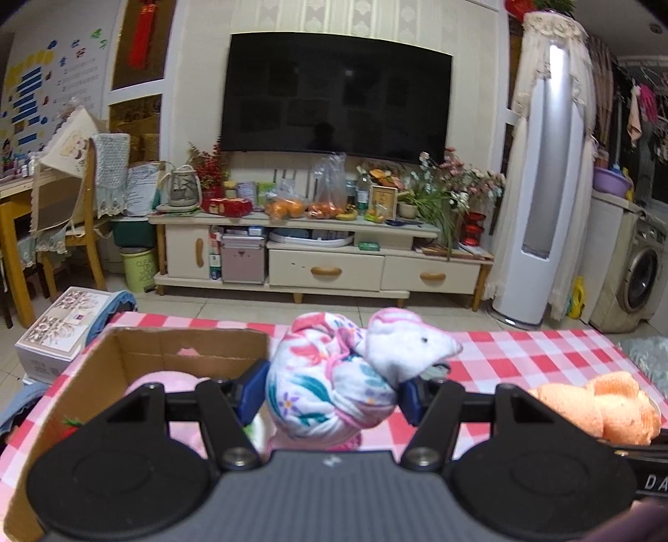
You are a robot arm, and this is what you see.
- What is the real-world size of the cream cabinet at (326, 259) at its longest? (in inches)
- About 20.3 inches
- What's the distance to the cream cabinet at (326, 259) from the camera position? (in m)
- About 1.373 metres
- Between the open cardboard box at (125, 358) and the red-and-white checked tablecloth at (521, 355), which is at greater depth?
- The red-and-white checked tablecloth
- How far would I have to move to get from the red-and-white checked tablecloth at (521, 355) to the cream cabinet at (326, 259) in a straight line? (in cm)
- About 99.2 centimetres
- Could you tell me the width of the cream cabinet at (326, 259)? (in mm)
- About 164 millimetres
